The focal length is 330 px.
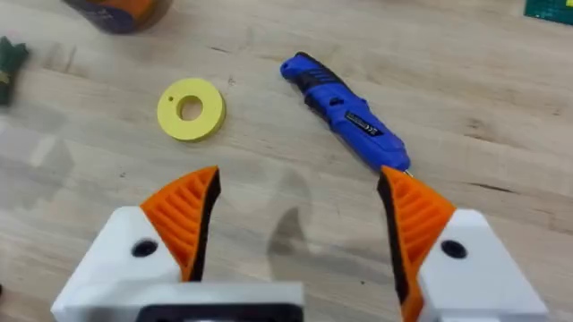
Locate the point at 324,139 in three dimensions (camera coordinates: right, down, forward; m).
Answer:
(0.046, -0.023, 0.438)

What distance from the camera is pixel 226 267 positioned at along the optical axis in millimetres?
405

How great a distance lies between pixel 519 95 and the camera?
43.7 cm

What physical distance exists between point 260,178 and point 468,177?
26.6 centimetres

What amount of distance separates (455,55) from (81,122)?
535 mm

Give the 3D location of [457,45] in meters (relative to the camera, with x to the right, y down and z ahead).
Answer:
(0.236, -0.157, 0.460)

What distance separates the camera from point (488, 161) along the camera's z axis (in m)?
0.418

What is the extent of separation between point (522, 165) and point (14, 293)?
0.662 metres

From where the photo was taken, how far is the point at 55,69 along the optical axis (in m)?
0.488

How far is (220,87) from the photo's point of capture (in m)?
0.465

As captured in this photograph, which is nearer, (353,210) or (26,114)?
(353,210)

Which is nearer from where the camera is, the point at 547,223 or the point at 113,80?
the point at 547,223

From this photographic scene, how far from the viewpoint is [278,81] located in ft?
1.517

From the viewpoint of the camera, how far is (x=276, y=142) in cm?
44.1

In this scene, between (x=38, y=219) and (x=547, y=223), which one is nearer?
(x=547, y=223)

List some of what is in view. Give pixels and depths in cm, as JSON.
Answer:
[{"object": "screwdriver", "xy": [345, 113], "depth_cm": 40.3}]

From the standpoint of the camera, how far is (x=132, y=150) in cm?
44.9

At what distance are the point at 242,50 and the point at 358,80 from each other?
0.174 metres
